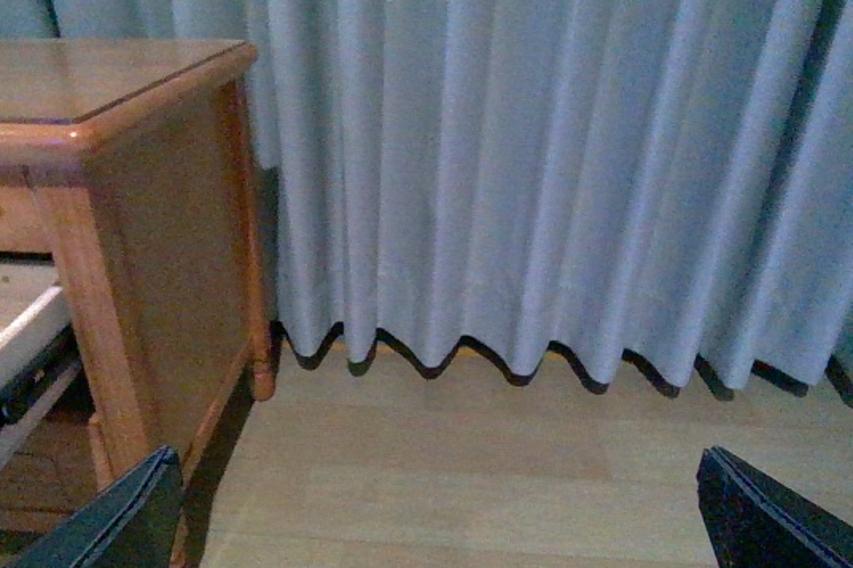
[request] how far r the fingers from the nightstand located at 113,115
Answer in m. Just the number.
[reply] 0.418
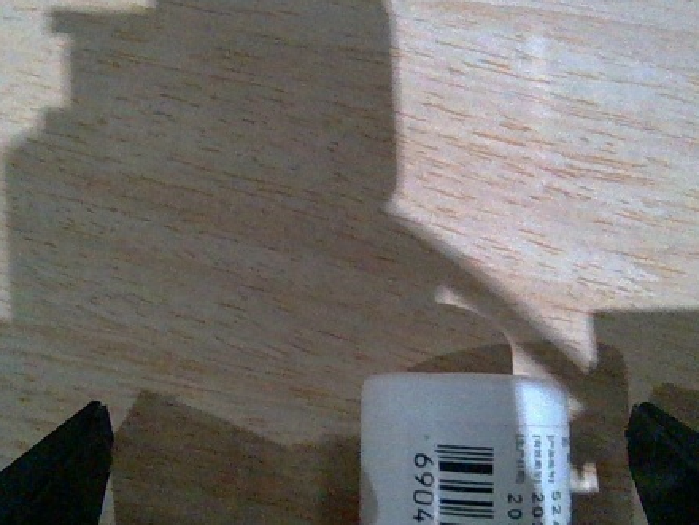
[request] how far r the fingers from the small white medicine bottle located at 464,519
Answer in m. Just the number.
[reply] 0.024
